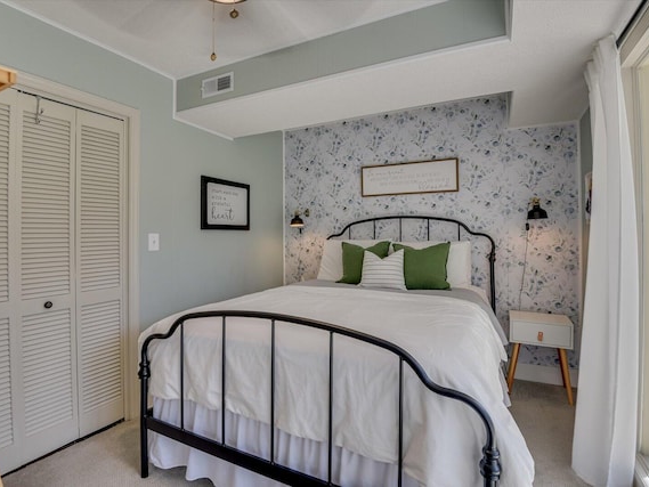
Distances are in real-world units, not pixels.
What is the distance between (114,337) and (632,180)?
2898 millimetres

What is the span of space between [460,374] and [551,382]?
231cm

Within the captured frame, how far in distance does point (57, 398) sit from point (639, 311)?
117 inches

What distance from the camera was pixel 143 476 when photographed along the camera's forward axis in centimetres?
173

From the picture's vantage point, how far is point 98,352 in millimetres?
2191

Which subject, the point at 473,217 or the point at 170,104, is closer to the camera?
the point at 170,104

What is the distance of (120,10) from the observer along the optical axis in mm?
1847

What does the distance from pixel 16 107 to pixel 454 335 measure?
2396 millimetres

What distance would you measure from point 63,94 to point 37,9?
41 centimetres

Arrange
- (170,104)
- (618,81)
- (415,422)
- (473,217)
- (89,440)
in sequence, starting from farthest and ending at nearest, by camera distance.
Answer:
(473,217)
(170,104)
(89,440)
(618,81)
(415,422)

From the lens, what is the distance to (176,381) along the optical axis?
1645mm

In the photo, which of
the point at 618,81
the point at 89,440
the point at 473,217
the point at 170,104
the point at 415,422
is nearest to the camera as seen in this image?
the point at 415,422

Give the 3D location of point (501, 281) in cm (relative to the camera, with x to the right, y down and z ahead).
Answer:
(148, 32, 304)

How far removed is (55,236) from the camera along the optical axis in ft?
6.50

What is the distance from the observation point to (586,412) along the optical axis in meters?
1.72

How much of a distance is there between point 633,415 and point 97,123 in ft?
10.3

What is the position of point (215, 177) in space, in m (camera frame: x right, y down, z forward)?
(-0.94, -0.57, 3.05)

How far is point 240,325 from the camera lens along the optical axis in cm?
161

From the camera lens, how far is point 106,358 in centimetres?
224

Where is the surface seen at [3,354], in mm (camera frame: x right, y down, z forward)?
(-1615, 557, 1773)

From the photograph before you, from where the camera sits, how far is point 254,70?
2.31 m

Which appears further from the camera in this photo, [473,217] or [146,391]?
[473,217]

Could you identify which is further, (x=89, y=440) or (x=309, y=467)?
(x=89, y=440)
